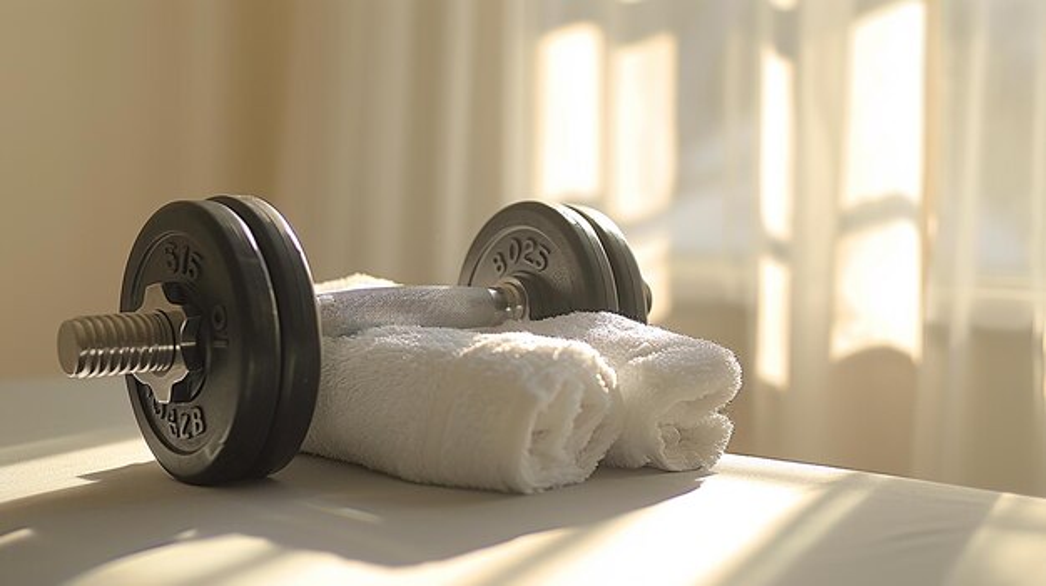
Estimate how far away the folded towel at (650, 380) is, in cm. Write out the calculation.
Endpoints: (502, 328), (736, 395)
Real size ≈ 20.4 cm
Size in pixels = √((736 - 502)² + (395 - 328)²) = 243 px
Focal length ≈ 1280 px
Distance from the camera = focal length × real size / size in pixels = 1280 × 20.4 / 243 = 107.5 cm
